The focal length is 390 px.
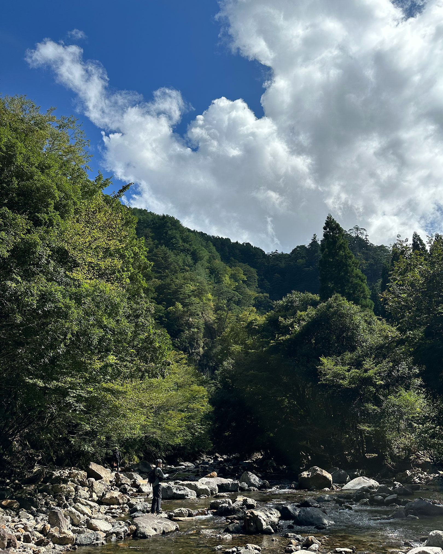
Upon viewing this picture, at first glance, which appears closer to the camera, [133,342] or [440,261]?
[440,261]

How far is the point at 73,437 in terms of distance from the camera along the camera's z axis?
1914 centimetres

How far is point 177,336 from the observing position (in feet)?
215

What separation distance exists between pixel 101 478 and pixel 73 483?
2667 millimetres

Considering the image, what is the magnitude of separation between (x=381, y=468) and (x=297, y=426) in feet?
23.0

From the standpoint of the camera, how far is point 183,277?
7650cm

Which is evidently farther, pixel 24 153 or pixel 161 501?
pixel 24 153

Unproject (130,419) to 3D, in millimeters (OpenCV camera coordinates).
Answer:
(-4373, 6825, 18594)

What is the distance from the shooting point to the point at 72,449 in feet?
71.0

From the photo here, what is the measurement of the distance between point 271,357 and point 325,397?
616 cm

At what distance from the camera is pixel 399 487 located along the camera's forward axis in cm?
1802

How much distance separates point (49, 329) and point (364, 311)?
26.9 metres

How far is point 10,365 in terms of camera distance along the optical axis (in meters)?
13.8

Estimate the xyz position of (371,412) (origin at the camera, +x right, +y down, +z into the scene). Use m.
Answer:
(8.90, 8.02, 23.03)

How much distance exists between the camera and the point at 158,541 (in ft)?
35.8

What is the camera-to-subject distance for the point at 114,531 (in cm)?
1133

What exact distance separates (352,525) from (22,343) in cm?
1239

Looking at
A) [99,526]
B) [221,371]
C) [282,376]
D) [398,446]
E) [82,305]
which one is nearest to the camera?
[99,526]

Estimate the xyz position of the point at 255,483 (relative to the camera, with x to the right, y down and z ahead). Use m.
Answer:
(1.90, 11.56, 21.83)

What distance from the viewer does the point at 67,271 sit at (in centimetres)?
1925

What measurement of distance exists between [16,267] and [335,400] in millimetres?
21138

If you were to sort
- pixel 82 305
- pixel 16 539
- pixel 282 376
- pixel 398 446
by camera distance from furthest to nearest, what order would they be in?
pixel 282 376
pixel 398 446
pixel 82 305
pixel 16 539

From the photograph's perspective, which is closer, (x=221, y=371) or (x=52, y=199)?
(x=52, y=199)
